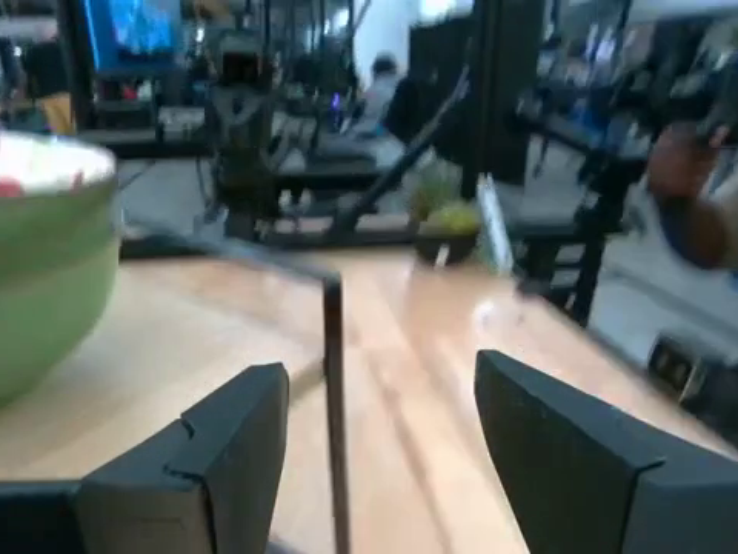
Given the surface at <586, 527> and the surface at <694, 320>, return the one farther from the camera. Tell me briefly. The surface at <694, 320>, it's more distant.
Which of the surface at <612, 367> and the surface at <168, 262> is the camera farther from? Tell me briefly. The surface at <168, 262> is further.
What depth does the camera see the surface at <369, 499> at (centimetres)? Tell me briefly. 32.1 cm.
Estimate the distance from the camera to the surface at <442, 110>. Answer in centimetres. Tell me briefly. Looks like 74.3 cm.
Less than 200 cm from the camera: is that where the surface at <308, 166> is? Yes.
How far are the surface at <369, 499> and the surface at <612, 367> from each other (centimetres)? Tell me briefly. I get 28.0 cm.
